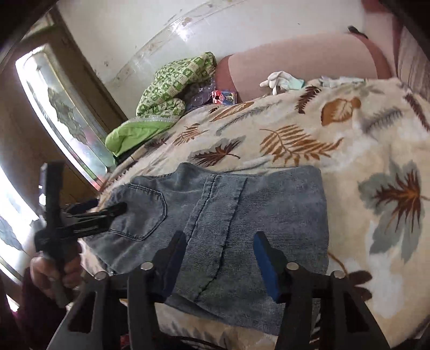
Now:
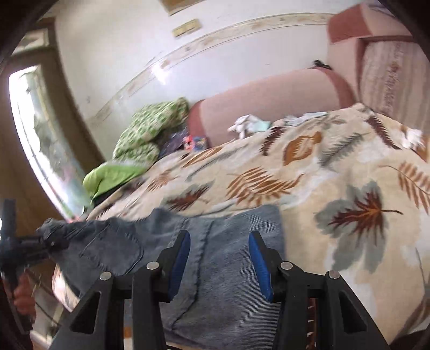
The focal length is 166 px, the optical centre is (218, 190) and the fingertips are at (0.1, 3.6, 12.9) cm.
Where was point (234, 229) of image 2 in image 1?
[271, 188]
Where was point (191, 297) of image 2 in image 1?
[216, 260]
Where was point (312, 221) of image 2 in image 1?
[356, 191]
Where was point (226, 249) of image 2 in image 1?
[260, 210]
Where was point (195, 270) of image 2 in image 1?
[224, 231]
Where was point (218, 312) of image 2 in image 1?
[247, 282]
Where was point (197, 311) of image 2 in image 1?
[224, 280]
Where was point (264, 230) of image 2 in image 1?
[306, 193]
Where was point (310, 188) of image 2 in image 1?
[351, 154]
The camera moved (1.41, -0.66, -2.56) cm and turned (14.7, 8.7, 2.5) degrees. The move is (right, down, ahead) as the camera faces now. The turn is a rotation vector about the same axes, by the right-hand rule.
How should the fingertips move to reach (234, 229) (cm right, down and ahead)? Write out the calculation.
Same point in image 1: (271, 188)
Lens distortion: too large to triangulate
Estimated depth ~ 22.0 cm
Right of the camera ~ 2.2 cm
Down from the camera ~ 5.3 cm
Offset = (right, down, depth) - fingertips = (2.2, 5.3, 22.0) - (0.1, 3.6, 12.9) = (2.1, 1.7, 9.1) cm
Between the fingers? no
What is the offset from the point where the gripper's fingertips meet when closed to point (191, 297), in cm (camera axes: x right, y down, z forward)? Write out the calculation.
Same point in image 1: (216, 260)
Lens distortion: too large to triangulate
Estimated depth ~ 16.2 cm
Right of the camera ~ -3.1 cm
Down from the camera ~ 12.4 cm
Offset = (right, down, depth) - fingertips = (-3.1, 12.4, 16.2) - (0.1, 3.6, 12.9) = (-3.2, 8.8, 3.3) cm
Between the fingers? no
